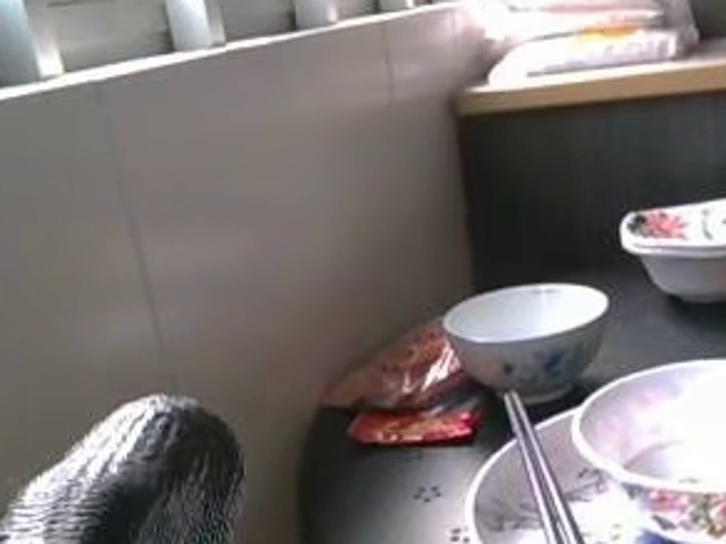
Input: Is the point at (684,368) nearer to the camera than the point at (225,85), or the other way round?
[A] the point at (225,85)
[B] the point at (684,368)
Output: [B] the point at (684,368)
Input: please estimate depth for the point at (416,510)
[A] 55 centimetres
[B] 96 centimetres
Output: [A] 55 centimetres
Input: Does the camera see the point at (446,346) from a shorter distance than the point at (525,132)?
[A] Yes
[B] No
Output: [A] Yes
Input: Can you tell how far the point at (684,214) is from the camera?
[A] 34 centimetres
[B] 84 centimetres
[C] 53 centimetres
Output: [B] 84 centimetres
